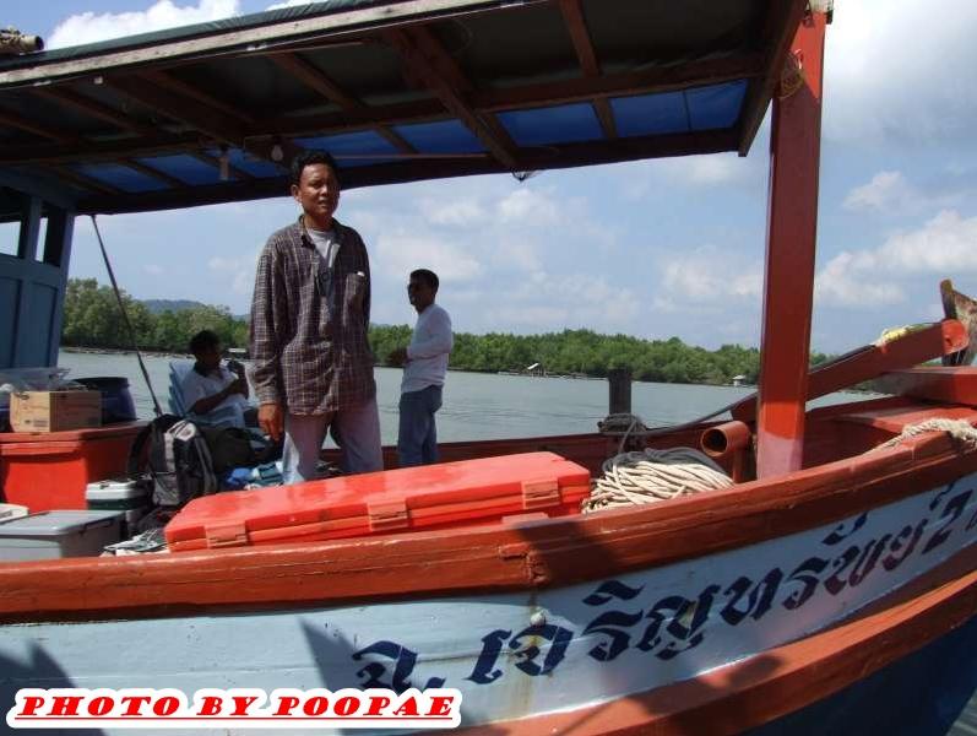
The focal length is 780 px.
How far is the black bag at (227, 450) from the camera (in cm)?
387.3
